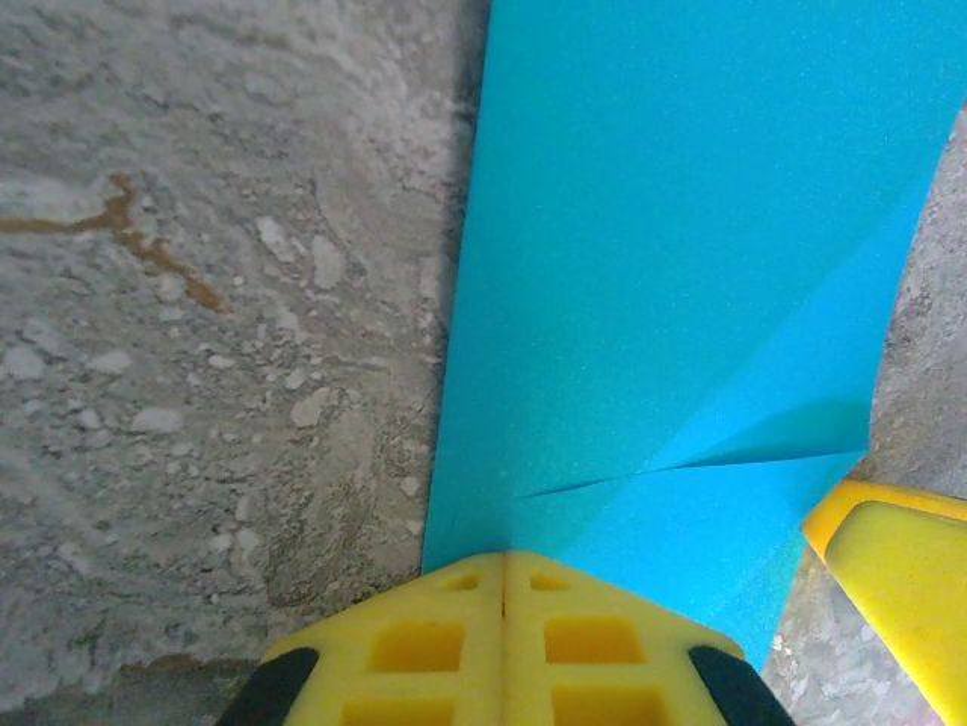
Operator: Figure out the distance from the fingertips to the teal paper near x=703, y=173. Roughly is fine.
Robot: 7 cm
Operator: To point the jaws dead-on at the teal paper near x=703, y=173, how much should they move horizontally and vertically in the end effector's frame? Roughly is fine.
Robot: right 3 cm, then up 6 cm
